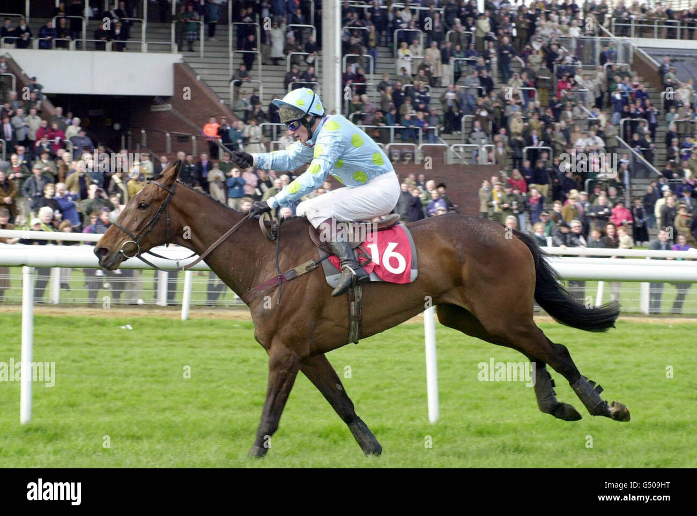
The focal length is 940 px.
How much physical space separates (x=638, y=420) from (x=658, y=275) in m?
0.94

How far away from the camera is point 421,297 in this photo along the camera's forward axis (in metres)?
5.29

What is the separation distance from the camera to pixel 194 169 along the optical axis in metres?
13.8

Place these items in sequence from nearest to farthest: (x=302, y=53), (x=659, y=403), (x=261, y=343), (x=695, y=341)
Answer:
(x=261, y=343), (x=659, y=403), (x=695, y=341), (x=302, y=53)

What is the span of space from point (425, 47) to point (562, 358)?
50.9 ft

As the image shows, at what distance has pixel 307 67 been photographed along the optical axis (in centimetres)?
1859

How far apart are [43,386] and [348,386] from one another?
2.13 m

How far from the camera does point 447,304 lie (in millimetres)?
5480

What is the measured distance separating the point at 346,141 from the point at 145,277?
4.69 metres

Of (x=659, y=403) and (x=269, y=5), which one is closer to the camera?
(x=659, y=403)

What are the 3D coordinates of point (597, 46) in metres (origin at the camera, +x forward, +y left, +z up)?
(21.64, -5.76, 4.90)

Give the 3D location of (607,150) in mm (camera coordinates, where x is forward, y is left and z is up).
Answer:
(18500, -5114, 2120)

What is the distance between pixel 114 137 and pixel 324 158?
1542cm

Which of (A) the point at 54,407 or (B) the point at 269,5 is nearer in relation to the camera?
(A) the point at 54,407

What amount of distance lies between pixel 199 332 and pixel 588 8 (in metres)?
19.2

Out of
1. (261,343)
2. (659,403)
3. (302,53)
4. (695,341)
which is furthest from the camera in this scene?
(302,53)

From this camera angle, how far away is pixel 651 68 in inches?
893

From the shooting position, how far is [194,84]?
1811cm

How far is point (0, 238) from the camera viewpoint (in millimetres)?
9062

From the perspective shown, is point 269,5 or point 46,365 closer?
point 46,365

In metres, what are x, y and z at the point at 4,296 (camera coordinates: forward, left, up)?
(8.77, 3.23, -0.36)

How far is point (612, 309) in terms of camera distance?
5.68 meters

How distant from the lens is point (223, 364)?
7367mm
